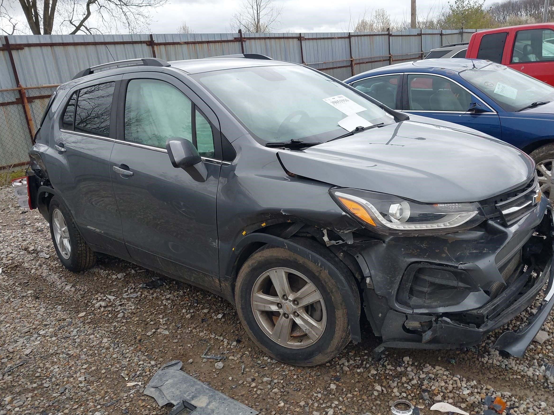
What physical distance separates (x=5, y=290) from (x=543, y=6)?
77348 millimetres

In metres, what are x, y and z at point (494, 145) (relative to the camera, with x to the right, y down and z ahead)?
(1.43, -0.41, 3.03)

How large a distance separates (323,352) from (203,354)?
3.00 feet

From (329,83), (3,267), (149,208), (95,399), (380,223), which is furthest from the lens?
(3,267)

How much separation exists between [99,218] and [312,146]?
2.02 m

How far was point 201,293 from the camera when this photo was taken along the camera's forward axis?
3983 mm

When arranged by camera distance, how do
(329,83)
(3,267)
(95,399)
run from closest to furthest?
(95,399), (329,83), (3,267)

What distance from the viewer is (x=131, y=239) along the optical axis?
3635mm

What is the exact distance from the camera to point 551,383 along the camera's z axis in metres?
2.51

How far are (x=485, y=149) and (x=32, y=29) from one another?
87.3ft

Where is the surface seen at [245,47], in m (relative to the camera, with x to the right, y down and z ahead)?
(-0.94, -4.82, 14.08)

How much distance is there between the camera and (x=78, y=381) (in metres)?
3.01

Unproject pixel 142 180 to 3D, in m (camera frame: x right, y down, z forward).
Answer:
(-0.96, -0.19, 3.33)

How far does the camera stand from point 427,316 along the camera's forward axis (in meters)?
2.33

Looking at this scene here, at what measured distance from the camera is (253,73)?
3.52 m

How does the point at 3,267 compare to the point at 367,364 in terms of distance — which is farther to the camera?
the point at 3,267

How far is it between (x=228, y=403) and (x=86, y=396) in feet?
2.97

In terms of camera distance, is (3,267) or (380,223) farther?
(3,267)

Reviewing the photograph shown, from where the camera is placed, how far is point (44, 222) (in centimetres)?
654

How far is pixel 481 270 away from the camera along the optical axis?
7.44 feet

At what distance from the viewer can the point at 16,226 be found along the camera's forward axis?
653cm

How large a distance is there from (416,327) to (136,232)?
218 centimetres

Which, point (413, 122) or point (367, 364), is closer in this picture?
point (367, 364)
